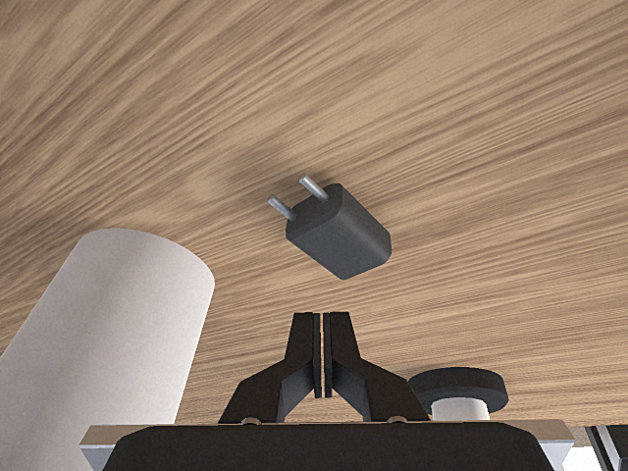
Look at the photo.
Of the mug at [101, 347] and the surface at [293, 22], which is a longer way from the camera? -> The mug at [101, 347].
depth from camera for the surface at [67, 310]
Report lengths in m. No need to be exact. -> Around 0.16 metres.
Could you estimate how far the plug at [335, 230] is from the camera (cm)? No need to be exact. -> Around 15 centimetres.
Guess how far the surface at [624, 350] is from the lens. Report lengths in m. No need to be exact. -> Around 0.26 metres.
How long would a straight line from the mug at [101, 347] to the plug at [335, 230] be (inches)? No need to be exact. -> Around 5 inches.
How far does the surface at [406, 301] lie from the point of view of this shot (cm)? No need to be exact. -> Around 23 centimetres.
